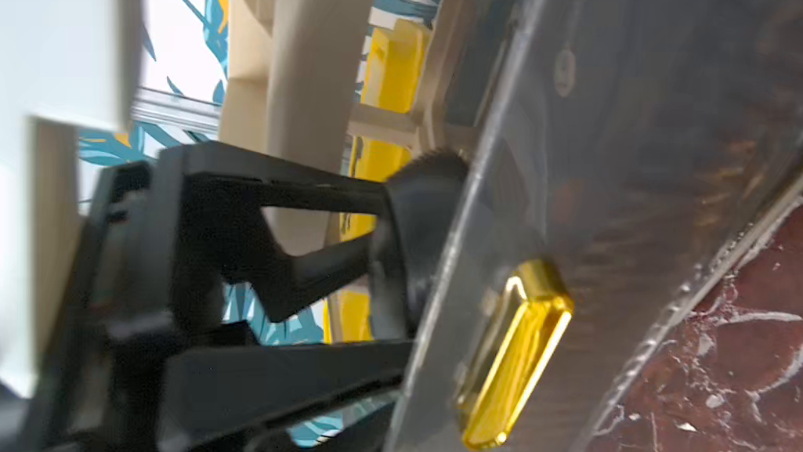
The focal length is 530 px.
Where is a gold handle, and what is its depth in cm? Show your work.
Pixel: (512, 357)
Endpoints: (481, 342), (542, 372)
Size in pixels = √((542 - 481)² + (372 - 342)²) = 68 px
Physical size ≈ 1.4 cm
Distance = focal length × physical size / size in pixels = 530 × 1.4 / 68 = 10.9 cm
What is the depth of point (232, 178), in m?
0.160
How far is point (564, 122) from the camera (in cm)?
8.9
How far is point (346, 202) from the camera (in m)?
0.169
